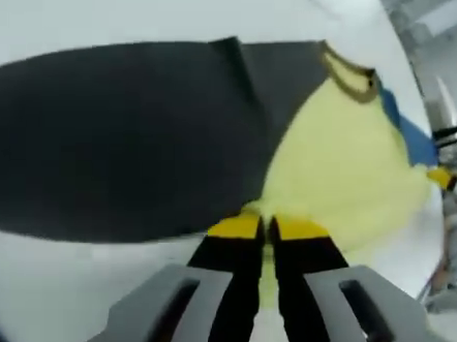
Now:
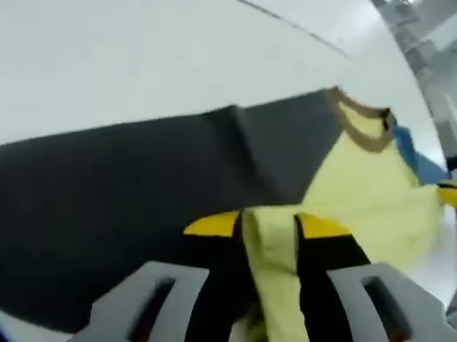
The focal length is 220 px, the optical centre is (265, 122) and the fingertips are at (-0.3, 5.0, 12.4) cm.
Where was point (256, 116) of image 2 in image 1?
[254, 52]
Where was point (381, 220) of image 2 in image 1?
[365, 173]
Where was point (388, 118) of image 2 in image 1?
[373, 77]
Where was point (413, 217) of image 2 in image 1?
[398, 180]
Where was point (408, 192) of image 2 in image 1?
[393, 152]
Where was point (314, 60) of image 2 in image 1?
[305, 18]
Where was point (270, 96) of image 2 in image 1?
[265, 38]
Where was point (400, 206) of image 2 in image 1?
[385, 163]
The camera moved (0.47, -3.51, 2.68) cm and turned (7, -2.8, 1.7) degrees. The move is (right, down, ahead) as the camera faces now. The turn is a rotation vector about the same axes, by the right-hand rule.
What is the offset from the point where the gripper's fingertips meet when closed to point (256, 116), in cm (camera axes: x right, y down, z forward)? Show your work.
Same point in image 1: (254, 52)
Lens distortion: too large to triangulate
Depth by eye ≈ 17.5 cm
Right of the camera = (x - centre x) × depth / focal length = (256 - 265) × 17.5 / 220 = -0.7 cm
Down from the camera = (y - centre y) × depth / focal length = (116 - 122) × 17.5 / 220 = -0.5 cm
Offset = (right, down, depth) - fingertips = (-0.7, -0.5, 17.5) - (-0.3, 5.0, 12.4) = (-0.4, -5.5, 5.1) cm
Between the fingers? no
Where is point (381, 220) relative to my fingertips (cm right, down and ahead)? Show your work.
Same point in image 1: (365, 173)
Lens distortion: too large to triangulate
Depth by eye ≈ 19.7 cm
Right of the camera ≈ 12.5 cm
Down from the camera ≈ 10.7 cm
Offset = (right, down, depth) - fingertips = (12.5, 10.7, 19.7) - (-0.3, 5.0, 12.4) = (12.8, 5.7, 7.3) cm
Between the fingers? no
